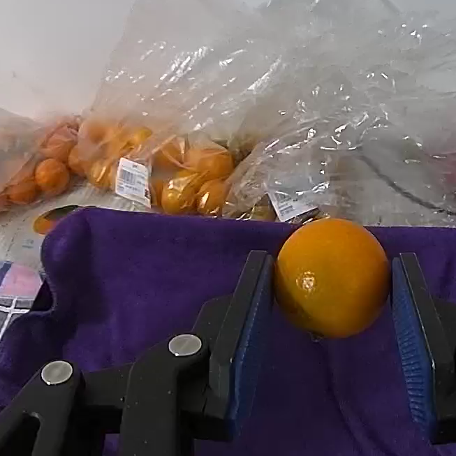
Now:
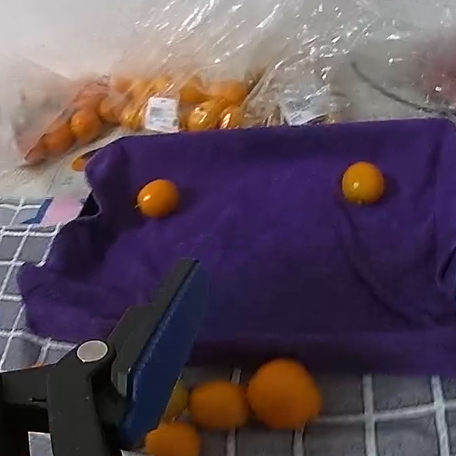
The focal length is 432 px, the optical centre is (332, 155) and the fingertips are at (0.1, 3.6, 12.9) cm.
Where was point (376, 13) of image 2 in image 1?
[393, 99]
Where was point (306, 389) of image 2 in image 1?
out of view
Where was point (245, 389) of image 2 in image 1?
out of view
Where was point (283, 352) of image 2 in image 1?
out of view
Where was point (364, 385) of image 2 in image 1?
out of view
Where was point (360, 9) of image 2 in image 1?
[373, 94]
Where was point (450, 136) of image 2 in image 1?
out of view
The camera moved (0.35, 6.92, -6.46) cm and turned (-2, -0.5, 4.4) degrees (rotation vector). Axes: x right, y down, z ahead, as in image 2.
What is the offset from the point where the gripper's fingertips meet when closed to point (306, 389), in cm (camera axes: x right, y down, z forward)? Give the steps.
Match in image 1: out of view, so can't triangulate
Depth by eye ~ 21.3 cm
Right of the camera ~ -1.4 cm
Down from the camera ~ 12.9 cm
Offset = (right, down, depth) - fingertips = (-1.4, 12.9, 21.3) - (0.1, 3.6, 12.9) = (-1.5, 9.3, 8.4) cm
Between the fingers? no
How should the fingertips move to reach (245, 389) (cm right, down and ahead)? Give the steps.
Match in image 1: out of view, so can't triangulate
Depth by eye ~ 22.6 cm
Right of the camera ~ -5.2 cm
Down from the camera ~ 13.9 cm
Offset = (right, down, depth) - fingertips = (-5.2, 13.9, 22.6) - (0.1, 3.6, 12.9) = (-5.3, 10.3, 9.7) cm
Between the fingers? no
